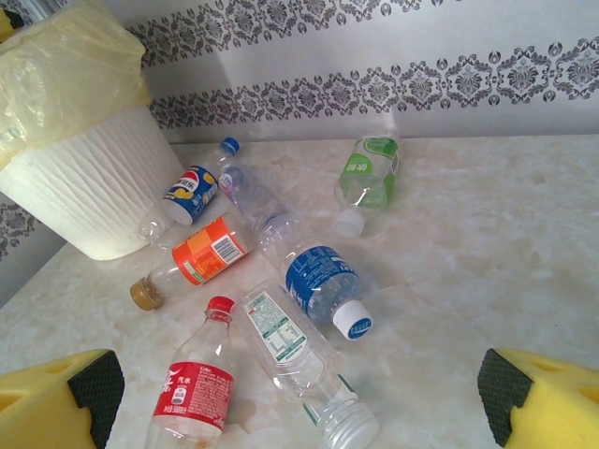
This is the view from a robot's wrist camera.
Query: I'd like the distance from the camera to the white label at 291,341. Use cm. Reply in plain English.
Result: Roughly 30.8 centimeters from the viewpoint.
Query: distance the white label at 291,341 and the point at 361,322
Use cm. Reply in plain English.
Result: About 6.4 centimeters, straight-line.
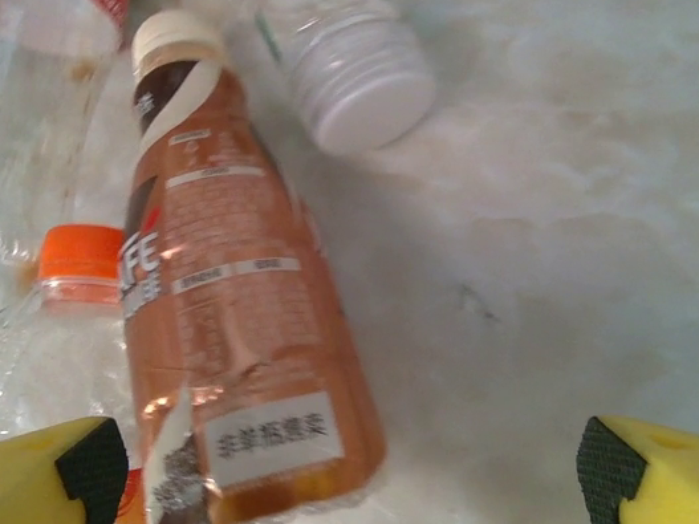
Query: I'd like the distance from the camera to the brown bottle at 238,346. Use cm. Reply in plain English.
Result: Roughly 11.5 centimeters from the viewpoint.
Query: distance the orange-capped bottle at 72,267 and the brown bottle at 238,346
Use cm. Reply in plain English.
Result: About 7.1 centimeters, straight-line.
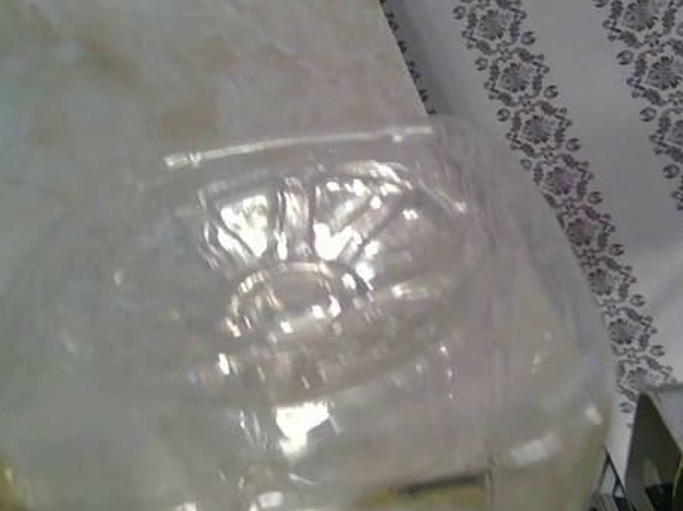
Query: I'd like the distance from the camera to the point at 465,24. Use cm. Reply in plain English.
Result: Roughly 62.3 centimeters from the viewpoint.
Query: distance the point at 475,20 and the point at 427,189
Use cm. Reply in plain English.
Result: About 25.8 centimeters, straight-line.
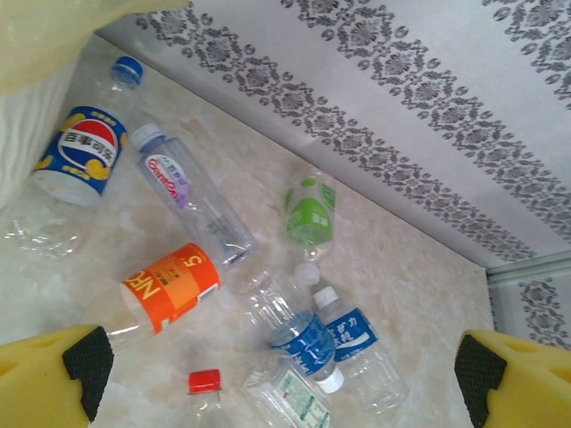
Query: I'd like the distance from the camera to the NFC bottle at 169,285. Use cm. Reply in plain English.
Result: Roughly 31.5 centimeters from the viewpoint.
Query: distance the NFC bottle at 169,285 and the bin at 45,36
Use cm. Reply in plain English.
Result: About 22.3 centimeters, straight-line.
